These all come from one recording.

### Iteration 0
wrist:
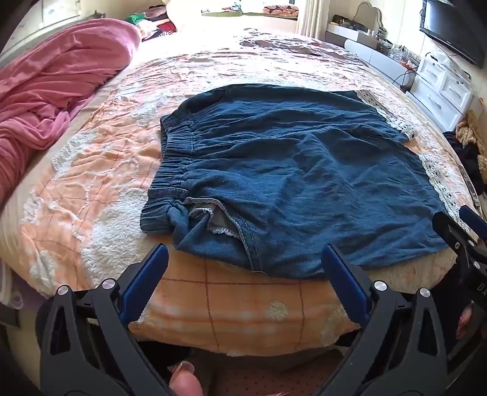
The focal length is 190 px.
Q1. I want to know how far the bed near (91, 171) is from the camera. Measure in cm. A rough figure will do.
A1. About 21 cm

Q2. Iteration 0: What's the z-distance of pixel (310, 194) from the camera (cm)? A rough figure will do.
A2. About 19 cm

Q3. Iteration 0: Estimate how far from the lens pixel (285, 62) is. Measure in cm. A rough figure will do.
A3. About 52 cm


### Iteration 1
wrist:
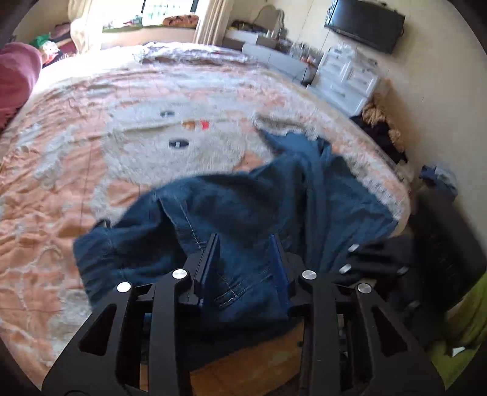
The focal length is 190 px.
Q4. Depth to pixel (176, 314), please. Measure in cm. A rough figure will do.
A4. About 5 cm

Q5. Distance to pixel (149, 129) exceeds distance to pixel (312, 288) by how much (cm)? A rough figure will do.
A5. About 22 cm

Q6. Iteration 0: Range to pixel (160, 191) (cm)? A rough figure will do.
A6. About 17 cm

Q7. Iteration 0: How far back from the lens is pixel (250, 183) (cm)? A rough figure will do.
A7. About 18 cm

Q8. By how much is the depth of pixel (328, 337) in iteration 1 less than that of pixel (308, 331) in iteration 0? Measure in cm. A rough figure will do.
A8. 9 cm

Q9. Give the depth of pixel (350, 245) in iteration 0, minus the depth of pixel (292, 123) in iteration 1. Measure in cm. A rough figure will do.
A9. -29 cm

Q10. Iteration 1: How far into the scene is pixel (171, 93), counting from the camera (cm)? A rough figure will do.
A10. About 41 cm

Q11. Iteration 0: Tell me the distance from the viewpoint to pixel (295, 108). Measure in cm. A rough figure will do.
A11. About 28 cm

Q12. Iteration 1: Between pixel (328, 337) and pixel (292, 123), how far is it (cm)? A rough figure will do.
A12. About 46 cm

